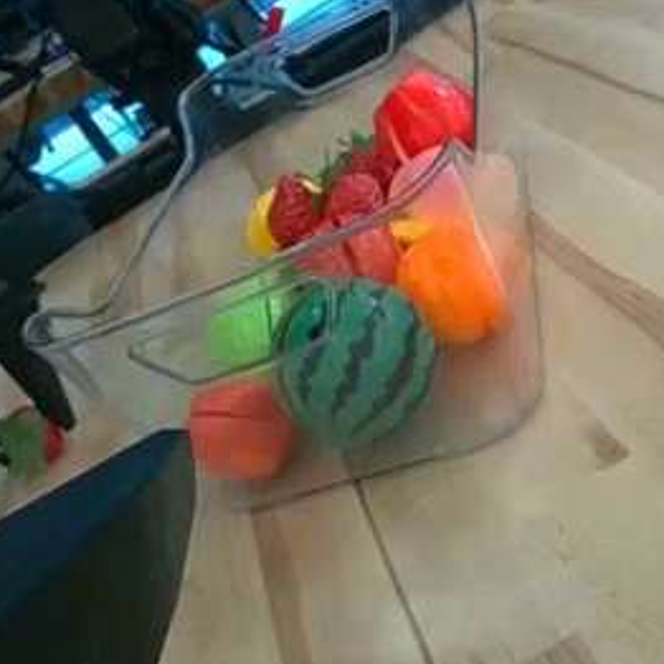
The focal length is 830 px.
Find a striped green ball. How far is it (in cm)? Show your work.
Pixel: (356, 366)
Edge pixels: (357, 280), (357, 442)
Size in the image = 442 - 280 = 162 px
Physical size ≈ 5.8 cm
Distance from the camera = focal length * physical size / size in the image = 830 * 5.8 / 162 = 29.7 cm
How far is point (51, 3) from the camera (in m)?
0.605
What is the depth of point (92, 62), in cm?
63.7
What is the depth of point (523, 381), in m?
0.316
